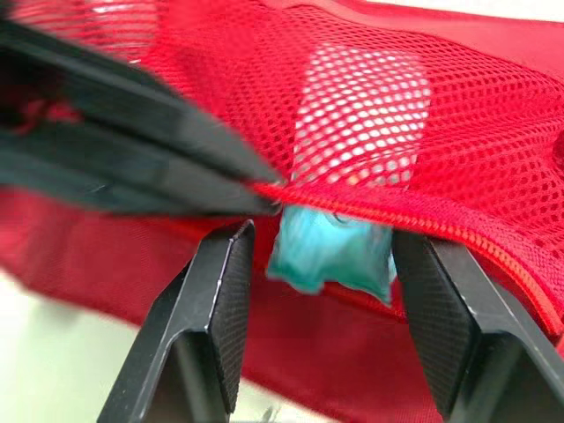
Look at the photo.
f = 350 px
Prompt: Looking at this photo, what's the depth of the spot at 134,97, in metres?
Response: 0.07 metres from the camera.

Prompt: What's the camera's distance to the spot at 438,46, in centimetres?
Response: It's about 14 centimetres away.

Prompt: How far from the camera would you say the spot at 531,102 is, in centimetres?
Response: Close to 13 centimetres.

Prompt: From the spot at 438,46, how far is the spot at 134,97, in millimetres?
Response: ~132 millimetres

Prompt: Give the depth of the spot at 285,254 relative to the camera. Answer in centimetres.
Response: Roughly 9 centimetres from the viewpoint.

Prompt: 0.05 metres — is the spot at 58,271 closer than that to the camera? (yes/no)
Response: No.

